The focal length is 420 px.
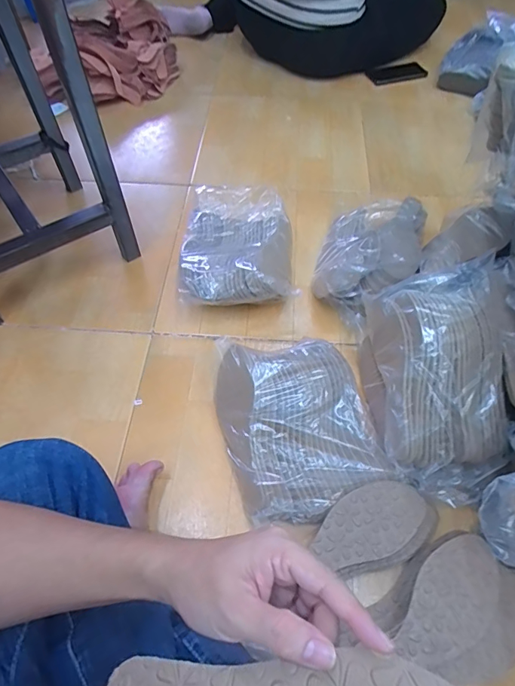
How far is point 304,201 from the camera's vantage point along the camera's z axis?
0.913 metres

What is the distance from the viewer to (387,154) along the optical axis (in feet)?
3.345

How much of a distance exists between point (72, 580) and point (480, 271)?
0.559m

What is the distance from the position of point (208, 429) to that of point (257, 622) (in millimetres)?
394

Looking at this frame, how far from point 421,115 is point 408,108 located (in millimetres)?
42

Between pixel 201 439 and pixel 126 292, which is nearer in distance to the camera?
pixel 201 439

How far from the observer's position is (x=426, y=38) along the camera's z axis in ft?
4.114

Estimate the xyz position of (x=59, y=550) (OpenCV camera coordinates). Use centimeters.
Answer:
(-13.1, 13.8, 28.0)

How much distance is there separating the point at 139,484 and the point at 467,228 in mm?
610

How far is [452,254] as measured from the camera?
0.622 m

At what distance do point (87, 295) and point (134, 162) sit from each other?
40.3 centimetres

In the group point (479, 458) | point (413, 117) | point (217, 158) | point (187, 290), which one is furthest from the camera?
point (413, 117)

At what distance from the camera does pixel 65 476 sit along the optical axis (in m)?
0.377

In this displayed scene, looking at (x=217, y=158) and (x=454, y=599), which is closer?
(x=454, y=599)

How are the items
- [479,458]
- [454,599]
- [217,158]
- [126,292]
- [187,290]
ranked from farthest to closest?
1. [217,158]
2. [126,292]
3. [187,290]
4. [479,458]
5. [454,599]

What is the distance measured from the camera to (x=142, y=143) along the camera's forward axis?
1004 mm

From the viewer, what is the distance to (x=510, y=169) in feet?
1.788

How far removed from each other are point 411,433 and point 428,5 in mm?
1314

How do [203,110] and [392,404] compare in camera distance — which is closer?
[392,404]

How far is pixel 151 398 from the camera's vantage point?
2.132ft

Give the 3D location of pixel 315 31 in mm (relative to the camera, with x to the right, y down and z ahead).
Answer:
(156, -838, 1152)

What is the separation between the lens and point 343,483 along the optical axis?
536mm

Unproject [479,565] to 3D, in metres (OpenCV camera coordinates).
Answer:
(0.246, 0.248, 0.468)
